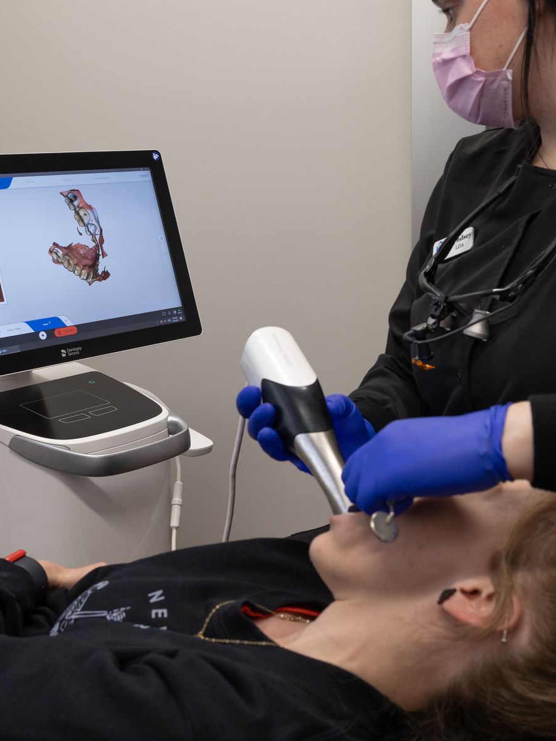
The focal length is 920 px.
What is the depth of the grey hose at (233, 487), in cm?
130.6
